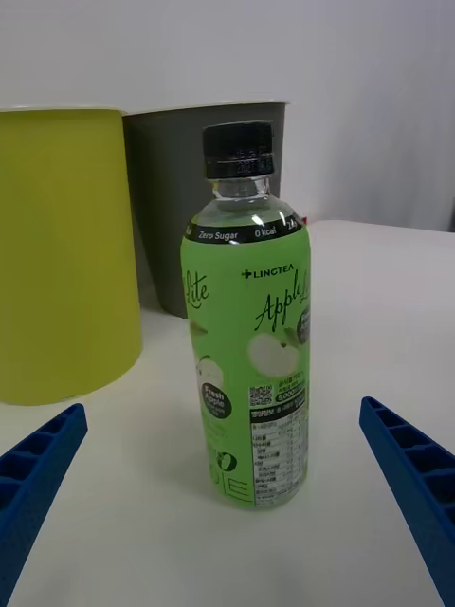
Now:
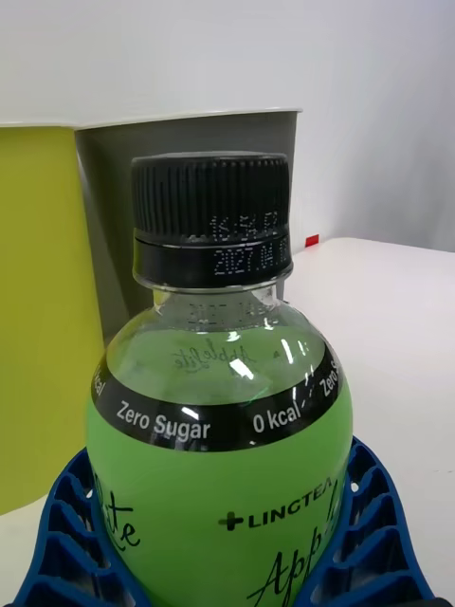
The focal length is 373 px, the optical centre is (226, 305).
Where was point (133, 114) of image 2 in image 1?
[153, 107]
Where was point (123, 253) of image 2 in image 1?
[152, 214]
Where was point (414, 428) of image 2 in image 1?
[377, 342]
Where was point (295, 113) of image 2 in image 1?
[283, 104]
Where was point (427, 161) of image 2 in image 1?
[404, 155]
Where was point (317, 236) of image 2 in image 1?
[305, 218]
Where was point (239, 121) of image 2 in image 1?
[244, 110]
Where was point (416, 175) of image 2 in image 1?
[395, 167]
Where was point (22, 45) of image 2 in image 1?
[72, 51]
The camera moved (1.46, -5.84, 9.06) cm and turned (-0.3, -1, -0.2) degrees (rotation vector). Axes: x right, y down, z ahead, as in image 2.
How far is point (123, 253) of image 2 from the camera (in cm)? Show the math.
In image 1: (152, 214)
Lens distortion: small
Without the rotation = (152, 214) rotated by (0.3, 1, 0.2) degrees = (159, 212)
Shift in y = 212 - 253 = -41 px
Pixels from centre = 212 - 305 = -93 px
Depth = (focal length * move down - pixels from centre * move ahead) / shift = (373 * (-5.84) - (-93) * 9.06) / (-41) = (-2178.32 - (-842.58)) / (-41) = -1335.74 / (-41) = 32.6 cm
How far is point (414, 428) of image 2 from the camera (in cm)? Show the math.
In image 1: (377, 342)
Lens distortion: small
Without the rotation = (377, 342) rotated by (0.3, 1, 0.2) degrees = (384, 341)
Shift in y = 341 - 428 = -87 px
Pixels from centre = 341 - 305 = 36 px
Depth = (focal length * move down - pixels from centre * move ahead) / shift = (373 * (-5.84) - 36 * 9.06) / (-87) = (-2178.32 - 326.16) / (-87) = -2504.48 / (-87) = 28.8 cm
